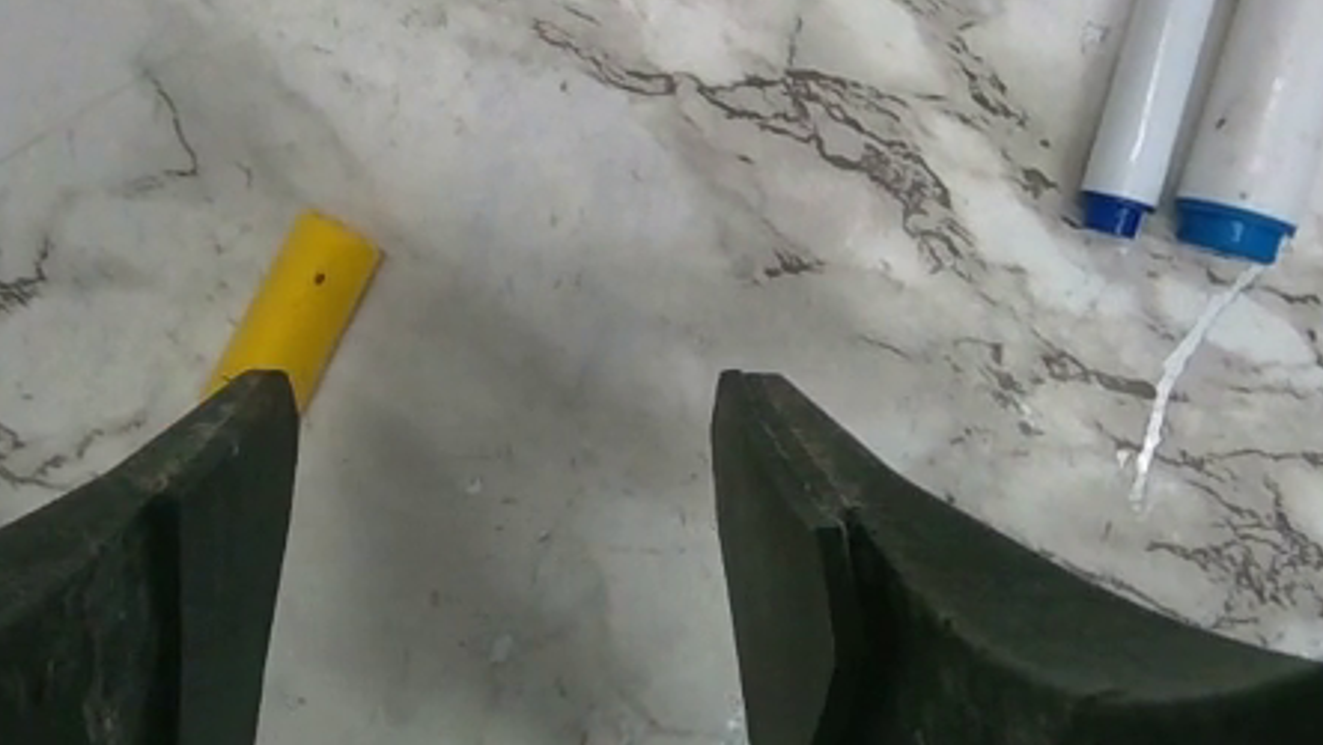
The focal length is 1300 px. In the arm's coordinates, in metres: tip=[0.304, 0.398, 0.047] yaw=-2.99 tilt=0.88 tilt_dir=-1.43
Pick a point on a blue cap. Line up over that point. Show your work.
Blue cap: pixel (1229, 230)
Going straight down, the gripper lands at: (514, 373)
Error right in the image: about 0.094 m
Error up in the image: about 0.018 m
Image right, in the arm's axes = (cos(yaw), sin(yaw)) = (cos(-2.99), sin(-2.99)) = (-0.989, -0.151)
Image up, in the arm's axes = (-sin(yaw), cos(yaw)) = (0.151, -0.989)
Move = error right * image right + error up * image up = 0.094 * (-0.989, -0.151) + 0.018 * (0.151, -0.989) = (-0.090, -0.032) m
Target = tip + move = (0.304, 0.398) + (-0.090, -0.032) = (0.214, 0.366) m
Distance to move = sqrt((-0.090)^2 + (-0.032)^2) = 0.096 m
Lined up already (within 0.02 m)? 0.096 >= 0.02, so no
